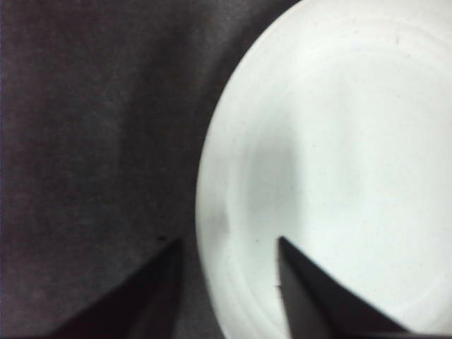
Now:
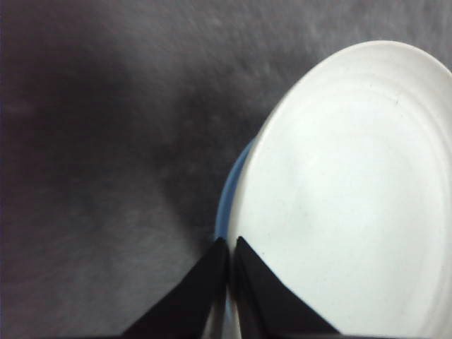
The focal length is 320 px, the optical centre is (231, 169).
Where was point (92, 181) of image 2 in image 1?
out of view
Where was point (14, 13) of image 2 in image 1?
out of view
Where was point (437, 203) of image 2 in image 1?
out of view
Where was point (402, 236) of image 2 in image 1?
out of view
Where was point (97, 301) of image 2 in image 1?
out of view
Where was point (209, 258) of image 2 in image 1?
on the gripper
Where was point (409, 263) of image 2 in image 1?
out of view
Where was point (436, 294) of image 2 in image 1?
out of view
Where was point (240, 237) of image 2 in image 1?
on the gripper
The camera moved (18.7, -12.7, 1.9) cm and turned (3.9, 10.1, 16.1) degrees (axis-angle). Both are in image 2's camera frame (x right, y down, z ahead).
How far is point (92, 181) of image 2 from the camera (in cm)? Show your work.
In image 1: out of view, so can't triangulate
Depth by eye ≈ 20.7 cm
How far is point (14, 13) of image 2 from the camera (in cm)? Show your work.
In image 1: out of view, so can't triangulate
Depth by eye ≈ 20.8 cm
